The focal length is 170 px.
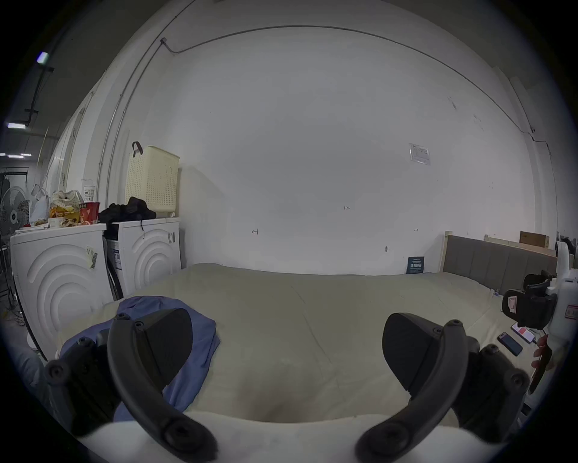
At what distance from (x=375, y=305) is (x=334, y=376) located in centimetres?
45.0

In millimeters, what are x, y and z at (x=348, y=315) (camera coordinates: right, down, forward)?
(232, 328, 597)

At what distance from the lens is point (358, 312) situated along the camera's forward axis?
0.617 meters

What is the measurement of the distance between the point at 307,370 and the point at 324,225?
93.5 centimetres

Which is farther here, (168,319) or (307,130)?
(307,130)

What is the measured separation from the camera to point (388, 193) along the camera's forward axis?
1.103m

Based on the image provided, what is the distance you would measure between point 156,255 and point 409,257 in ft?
5.956

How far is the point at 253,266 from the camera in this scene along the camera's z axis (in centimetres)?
122.7

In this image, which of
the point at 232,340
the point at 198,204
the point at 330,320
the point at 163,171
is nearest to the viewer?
the point at 232,340

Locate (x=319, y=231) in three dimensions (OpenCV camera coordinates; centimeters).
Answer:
(21.2, -0.5, 116.8)

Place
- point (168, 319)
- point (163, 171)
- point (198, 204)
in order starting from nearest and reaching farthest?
point (168, 319)
point (163, 171)
point (198, 204)

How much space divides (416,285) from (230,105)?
1928mm

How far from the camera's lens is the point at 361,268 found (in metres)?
1.162

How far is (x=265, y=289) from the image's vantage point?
85.4 cm

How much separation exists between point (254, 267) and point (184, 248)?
0.645 meters

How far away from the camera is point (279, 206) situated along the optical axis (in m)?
1.178

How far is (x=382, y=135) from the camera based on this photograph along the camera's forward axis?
1.060 m

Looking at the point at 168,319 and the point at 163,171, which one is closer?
the point at 168,319

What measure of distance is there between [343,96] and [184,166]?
1.447m

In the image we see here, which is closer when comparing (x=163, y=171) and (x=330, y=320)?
(x=330, y=320)

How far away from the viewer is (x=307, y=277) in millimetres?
1076

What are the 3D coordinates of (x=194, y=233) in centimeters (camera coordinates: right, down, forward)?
(-76.4, 0.9, 125.1)

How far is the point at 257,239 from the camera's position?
47.61 inches
